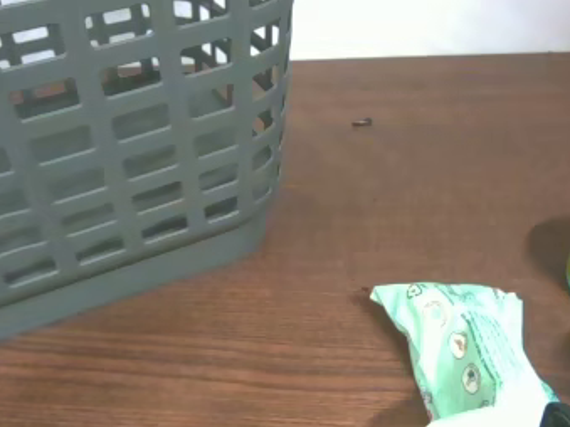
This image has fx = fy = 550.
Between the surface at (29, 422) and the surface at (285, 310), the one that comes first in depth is the surface at (29, 422).
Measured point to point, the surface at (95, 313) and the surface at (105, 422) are 8 centimetres apart.
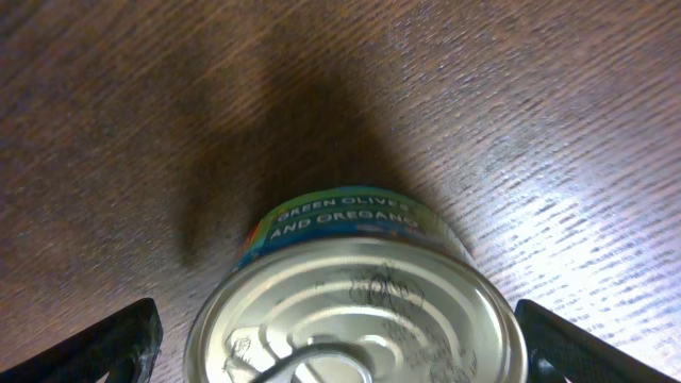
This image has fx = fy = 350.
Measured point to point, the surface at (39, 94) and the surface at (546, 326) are 14 centimetres apart.
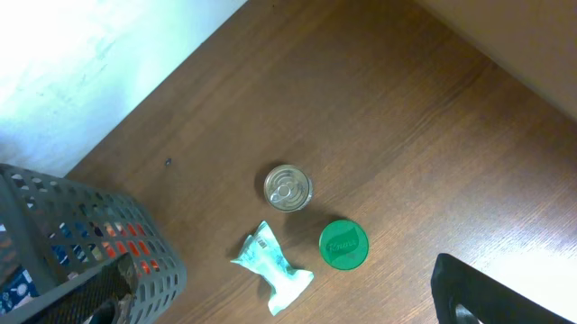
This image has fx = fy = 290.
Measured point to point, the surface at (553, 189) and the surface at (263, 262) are 43 centimetres apart.
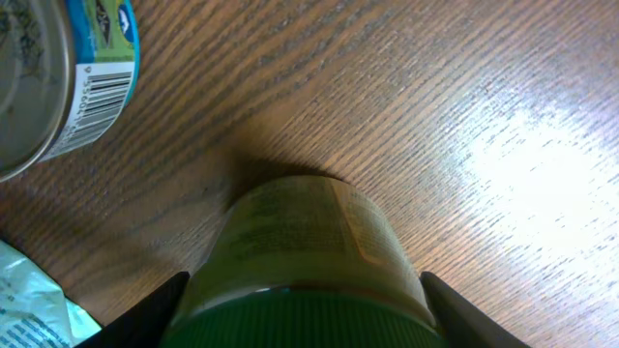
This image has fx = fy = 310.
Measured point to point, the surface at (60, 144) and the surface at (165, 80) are 4 centimetres apart.
